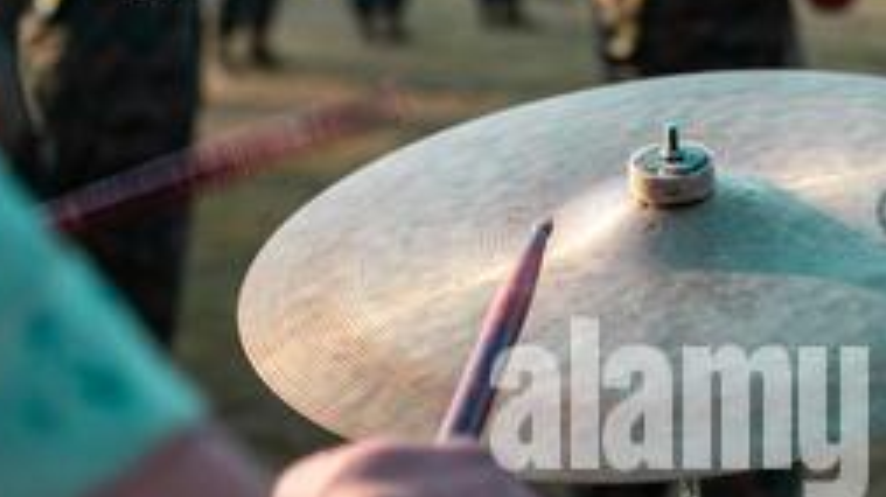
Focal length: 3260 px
From the look of it, the drumstick at (x=218, y=162) is one hundred seventy centimetres from the camera.
Of point (x=124, y=425) and point (x=684, y=96), the one sitting further away is point (x=684, y=96).
Going straight from the drumstick at (x=218, y=162) to point (x=814, y=281) covers forty-one centimetres.
The estimated depth of point (x=814, y=281) from the camera is one hundred ninety-six centimetres.
The distance separating point (x=684, y=96) and point (x=124, y=425) is roughly one hundred four centimetres.
Measured from the camera, point (x=351, y=495) is one hundred forty-two centimetres away.
